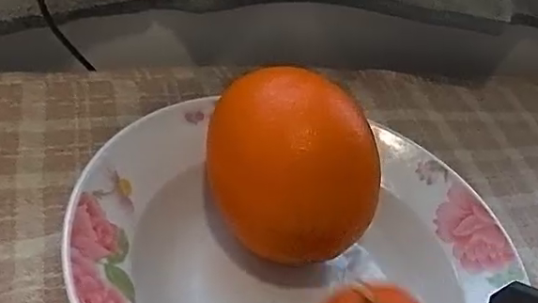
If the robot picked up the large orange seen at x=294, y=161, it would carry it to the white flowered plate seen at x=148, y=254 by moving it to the left in the frame.
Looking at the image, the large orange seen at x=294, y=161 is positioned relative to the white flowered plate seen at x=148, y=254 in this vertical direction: up.
